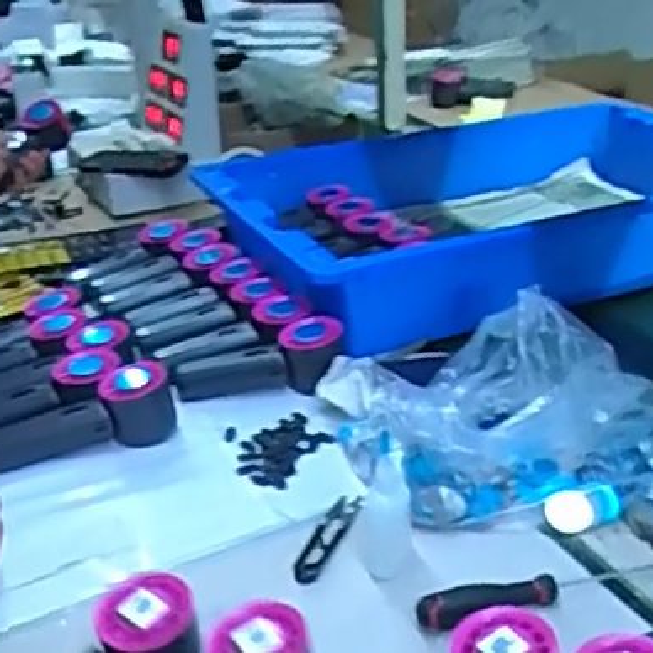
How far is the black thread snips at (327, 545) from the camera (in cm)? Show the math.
Endpoints: (355, 495), (298, 583)
Physical size ≈ 7.5 cm
Size in the image = sqrt((355 - 298)^2 + (583 - 495)^2) = 105 px
Focal length ≈ 990 px
Depth = focal length * physical size / size in the image = 990 * 7.5 / 105 = 70.7 cm
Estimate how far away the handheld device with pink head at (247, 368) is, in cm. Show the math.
Endpoints: (179, 396), (342, 333)
Physical size ≈ 15.7 cm
Size in the image = sqrt((342 - 179)^2 + (396 - 333)^2) = 175 px
Depth = focal length * physical size / size in the image = 990 * 15.7 / 175 = 88.8 cm
